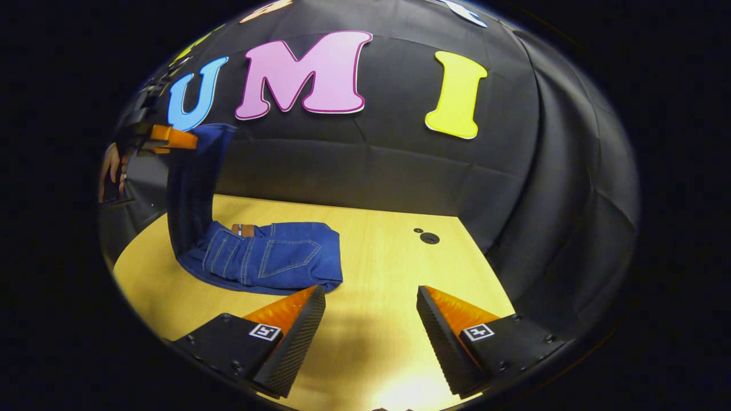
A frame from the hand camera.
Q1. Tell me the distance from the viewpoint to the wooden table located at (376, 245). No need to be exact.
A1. 0.44m.

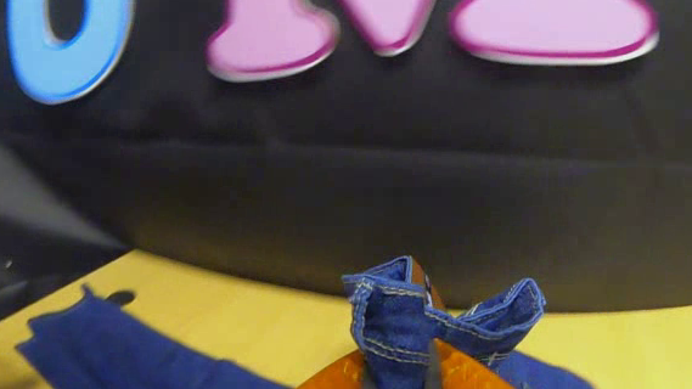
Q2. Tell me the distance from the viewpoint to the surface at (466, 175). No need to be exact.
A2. 0.38m.

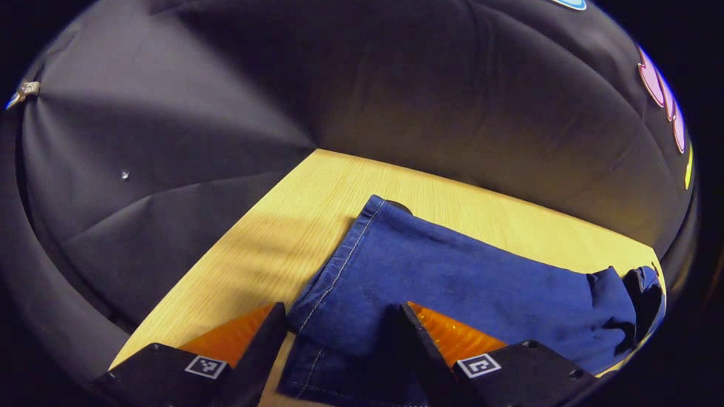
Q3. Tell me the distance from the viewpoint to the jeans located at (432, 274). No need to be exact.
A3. 0.19m.

